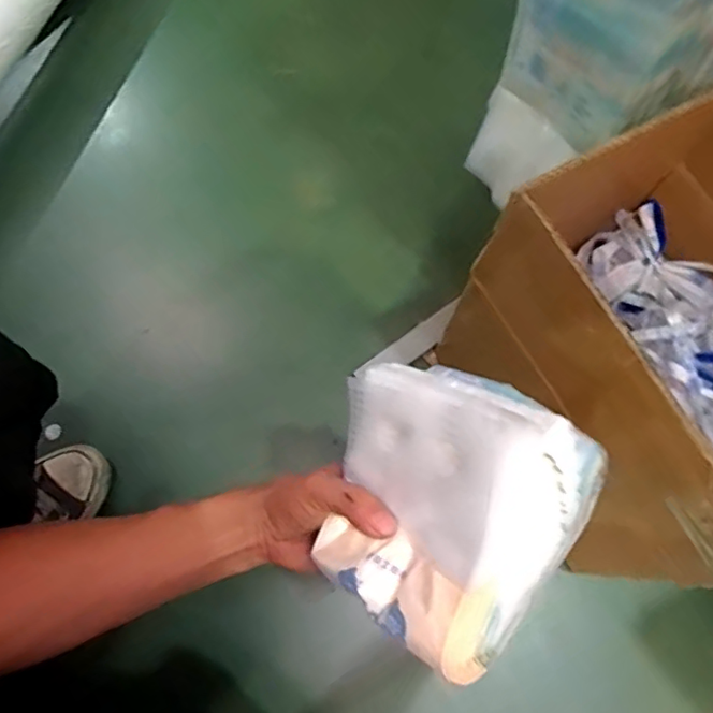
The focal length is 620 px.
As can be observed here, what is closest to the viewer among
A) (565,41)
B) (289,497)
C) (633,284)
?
(289,497)

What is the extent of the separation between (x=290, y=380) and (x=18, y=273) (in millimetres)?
433

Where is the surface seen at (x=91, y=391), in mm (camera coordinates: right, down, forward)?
(-351, 46, 826)

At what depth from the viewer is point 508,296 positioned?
556 millimetres

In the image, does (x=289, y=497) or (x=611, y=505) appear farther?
(x=611, y=505)

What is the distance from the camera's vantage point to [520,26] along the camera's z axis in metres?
0.54

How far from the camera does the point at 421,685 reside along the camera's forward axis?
2.426ft

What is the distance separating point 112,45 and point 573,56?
31.09 inches

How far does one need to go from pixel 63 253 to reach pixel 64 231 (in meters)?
0.03

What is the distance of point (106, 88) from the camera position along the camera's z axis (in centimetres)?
94.6

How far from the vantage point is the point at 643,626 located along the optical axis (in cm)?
76.5

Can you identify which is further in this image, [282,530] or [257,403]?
[257,403]

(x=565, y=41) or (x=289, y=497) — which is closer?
(x=289, y=497)

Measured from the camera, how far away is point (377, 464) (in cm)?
41.7

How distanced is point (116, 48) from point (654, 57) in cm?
85.6

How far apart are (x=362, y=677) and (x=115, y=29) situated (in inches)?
40.03

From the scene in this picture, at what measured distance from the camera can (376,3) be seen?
1082mm

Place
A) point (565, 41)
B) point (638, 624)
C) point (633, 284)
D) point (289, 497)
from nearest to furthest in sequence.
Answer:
1. point (289, 497)
2. point (565, 41)
3. point (633, 284)
4. point (638, 624)

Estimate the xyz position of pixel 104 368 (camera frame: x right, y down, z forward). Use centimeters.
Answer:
(-33.8, 1.7, 83.7)

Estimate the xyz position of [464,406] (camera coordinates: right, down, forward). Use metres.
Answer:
(0.063, 0.029, 0.364)

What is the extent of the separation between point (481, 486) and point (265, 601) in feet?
1.63

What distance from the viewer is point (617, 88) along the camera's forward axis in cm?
49.1

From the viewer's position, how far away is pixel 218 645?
0.73 m
